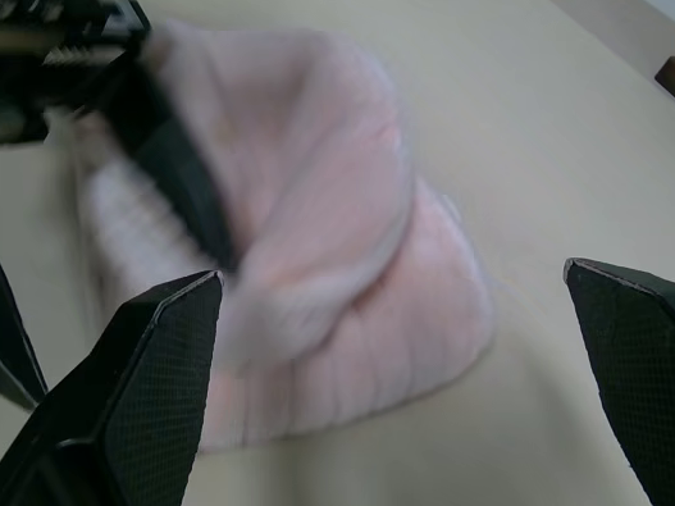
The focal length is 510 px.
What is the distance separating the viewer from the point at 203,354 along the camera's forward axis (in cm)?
9.1

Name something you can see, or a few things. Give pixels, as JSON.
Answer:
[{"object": "towel", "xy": [325, 319]}]

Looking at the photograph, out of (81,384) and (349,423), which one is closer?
(81,384)

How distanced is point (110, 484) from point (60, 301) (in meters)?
0.107

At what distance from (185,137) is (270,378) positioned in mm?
80

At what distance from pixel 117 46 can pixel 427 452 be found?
5.85 inches

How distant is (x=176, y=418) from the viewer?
7.7 cm

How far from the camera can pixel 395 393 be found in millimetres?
155

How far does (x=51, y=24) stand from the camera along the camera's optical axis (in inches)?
4.89

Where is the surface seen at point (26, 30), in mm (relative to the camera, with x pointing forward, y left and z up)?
(119, 73, 52)

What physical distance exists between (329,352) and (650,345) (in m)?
0.098

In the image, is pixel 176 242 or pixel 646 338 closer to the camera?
pixel 646 338

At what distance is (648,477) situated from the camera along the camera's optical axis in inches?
2.94

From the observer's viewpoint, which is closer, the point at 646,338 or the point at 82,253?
the point at 646,338

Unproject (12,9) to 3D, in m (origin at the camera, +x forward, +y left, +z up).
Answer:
(0.114, 0.073, 0.055)

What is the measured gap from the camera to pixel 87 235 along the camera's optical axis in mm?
161

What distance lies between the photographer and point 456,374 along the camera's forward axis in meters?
0.160

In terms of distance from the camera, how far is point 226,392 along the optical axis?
0.143m
